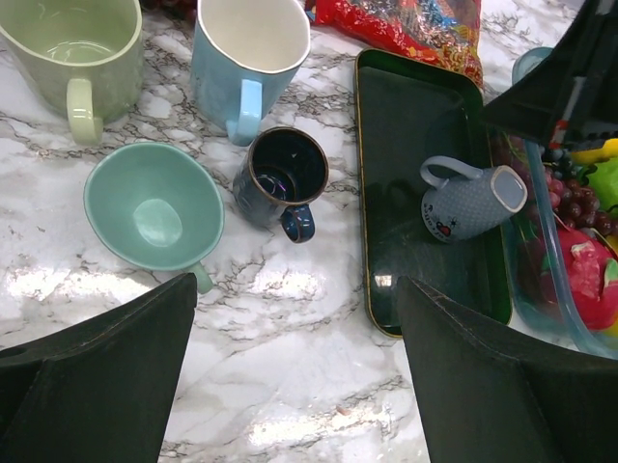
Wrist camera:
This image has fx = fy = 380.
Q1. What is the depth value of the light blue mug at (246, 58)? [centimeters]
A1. Around 27.1 centimeters

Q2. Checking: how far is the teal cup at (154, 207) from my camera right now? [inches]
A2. Around 12.4 inches

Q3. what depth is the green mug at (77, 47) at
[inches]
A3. Around 12.1 inches

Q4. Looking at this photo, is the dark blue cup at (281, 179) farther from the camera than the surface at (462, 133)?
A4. No

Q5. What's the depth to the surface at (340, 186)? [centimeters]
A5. Around 39.2 centimeters

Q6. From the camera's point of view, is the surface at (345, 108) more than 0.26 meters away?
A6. Yes

